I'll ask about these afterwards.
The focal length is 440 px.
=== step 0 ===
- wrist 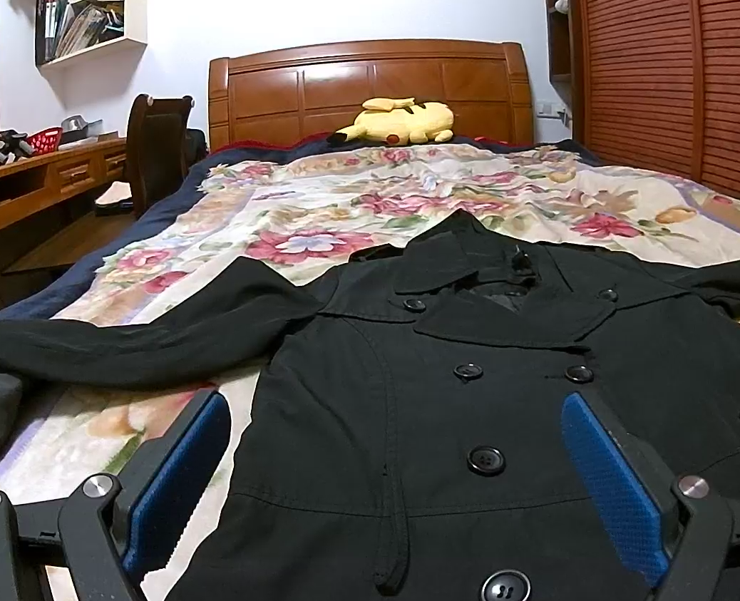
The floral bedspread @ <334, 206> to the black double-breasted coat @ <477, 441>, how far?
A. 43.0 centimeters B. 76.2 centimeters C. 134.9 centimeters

B

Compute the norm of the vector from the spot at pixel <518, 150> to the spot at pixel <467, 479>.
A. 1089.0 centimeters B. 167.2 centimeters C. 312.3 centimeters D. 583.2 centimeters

B

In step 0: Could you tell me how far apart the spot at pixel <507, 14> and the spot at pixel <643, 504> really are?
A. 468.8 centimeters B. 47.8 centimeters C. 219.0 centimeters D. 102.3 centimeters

C

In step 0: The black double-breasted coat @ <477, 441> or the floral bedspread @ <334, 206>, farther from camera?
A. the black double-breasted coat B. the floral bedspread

B

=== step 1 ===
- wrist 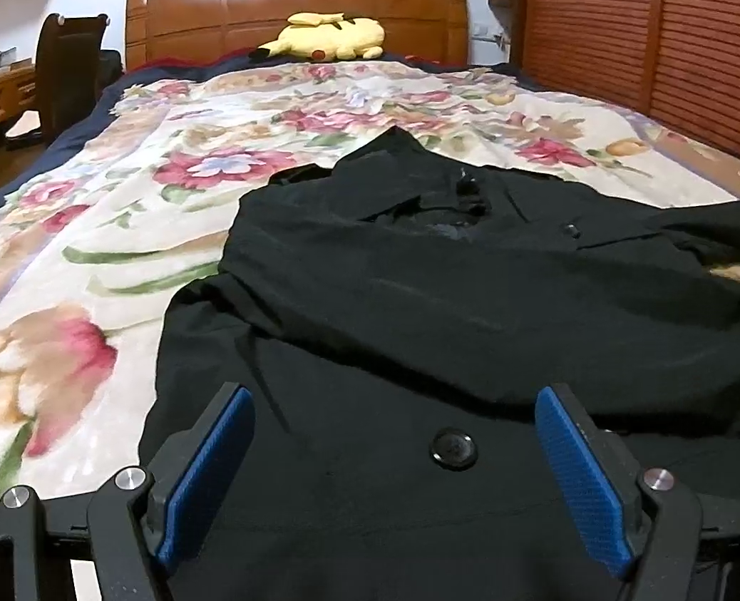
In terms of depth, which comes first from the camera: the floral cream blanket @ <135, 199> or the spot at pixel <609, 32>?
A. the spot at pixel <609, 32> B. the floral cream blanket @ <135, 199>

B

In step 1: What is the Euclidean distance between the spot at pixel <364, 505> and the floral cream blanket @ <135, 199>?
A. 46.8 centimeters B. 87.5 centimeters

A

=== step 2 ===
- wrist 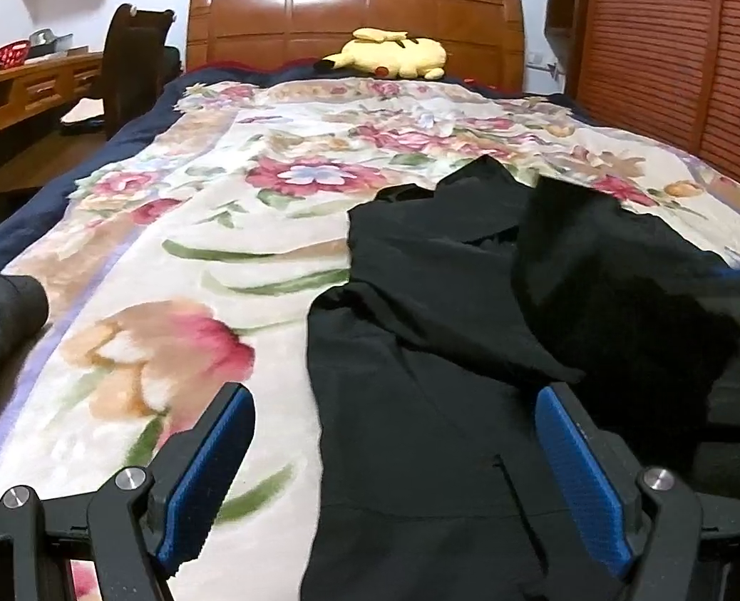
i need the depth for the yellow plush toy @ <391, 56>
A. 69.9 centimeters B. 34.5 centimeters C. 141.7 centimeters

C

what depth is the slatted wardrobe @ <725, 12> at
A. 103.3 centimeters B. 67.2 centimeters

B

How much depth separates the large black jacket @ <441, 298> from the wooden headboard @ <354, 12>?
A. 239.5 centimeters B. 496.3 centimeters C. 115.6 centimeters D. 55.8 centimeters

C

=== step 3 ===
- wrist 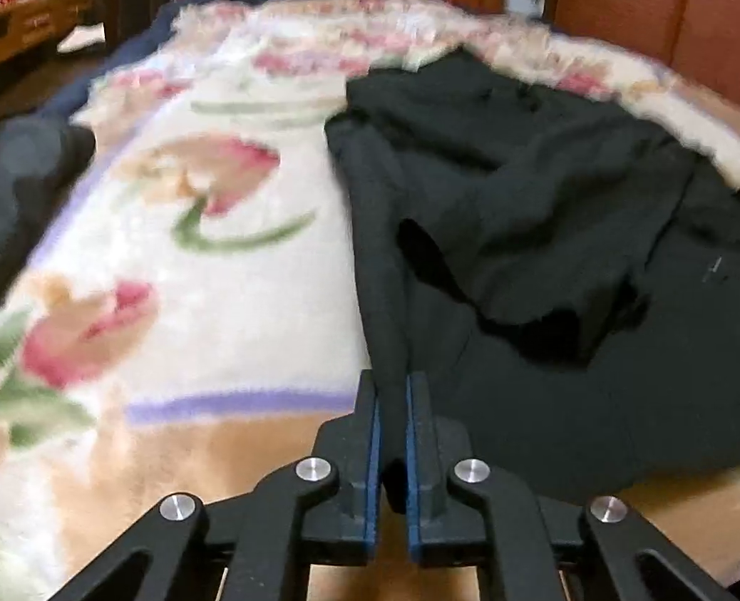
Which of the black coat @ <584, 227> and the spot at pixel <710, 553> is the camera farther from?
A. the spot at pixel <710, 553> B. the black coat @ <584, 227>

B

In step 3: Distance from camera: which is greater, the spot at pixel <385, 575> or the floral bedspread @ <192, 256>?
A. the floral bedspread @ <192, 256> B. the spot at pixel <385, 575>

A

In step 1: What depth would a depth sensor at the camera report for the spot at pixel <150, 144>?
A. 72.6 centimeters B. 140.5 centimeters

A

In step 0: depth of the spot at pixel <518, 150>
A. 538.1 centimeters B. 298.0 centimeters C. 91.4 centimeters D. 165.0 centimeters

D

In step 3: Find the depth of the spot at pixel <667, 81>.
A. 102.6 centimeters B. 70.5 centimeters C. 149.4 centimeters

B

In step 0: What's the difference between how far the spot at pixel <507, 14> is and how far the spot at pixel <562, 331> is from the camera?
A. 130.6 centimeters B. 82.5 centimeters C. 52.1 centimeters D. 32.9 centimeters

A

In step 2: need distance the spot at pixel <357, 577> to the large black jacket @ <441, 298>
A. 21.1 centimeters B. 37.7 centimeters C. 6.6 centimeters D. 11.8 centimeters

A

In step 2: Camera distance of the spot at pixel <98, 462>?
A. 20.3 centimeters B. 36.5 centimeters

A

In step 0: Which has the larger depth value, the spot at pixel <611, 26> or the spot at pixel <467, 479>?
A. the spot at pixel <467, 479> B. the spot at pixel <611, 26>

B

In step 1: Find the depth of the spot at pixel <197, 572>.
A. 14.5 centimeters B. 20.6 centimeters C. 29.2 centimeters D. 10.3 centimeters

A

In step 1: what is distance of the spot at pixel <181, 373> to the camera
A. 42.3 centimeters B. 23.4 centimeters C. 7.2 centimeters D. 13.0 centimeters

B

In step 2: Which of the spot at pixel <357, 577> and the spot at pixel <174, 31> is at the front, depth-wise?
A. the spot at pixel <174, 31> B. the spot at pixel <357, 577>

B

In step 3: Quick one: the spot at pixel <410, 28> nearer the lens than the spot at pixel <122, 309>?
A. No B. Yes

A

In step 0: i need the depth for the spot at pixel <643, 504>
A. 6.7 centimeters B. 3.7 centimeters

A

